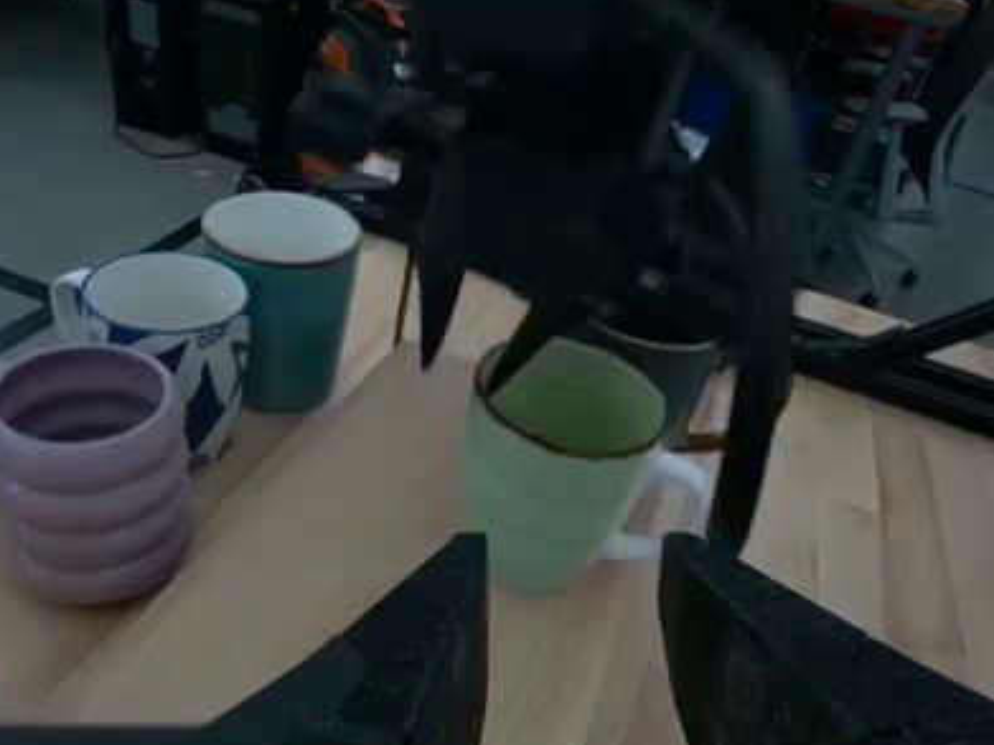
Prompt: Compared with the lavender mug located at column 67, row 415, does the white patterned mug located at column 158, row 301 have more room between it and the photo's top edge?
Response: No.

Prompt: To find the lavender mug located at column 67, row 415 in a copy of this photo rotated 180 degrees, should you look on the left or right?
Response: Right.

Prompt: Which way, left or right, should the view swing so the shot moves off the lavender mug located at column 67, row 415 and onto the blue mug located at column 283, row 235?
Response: Right.

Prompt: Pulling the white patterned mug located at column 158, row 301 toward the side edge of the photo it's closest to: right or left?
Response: Left.

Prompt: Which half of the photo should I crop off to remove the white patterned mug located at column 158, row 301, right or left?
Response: Left.

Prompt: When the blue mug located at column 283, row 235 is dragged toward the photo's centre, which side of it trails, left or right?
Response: Left.

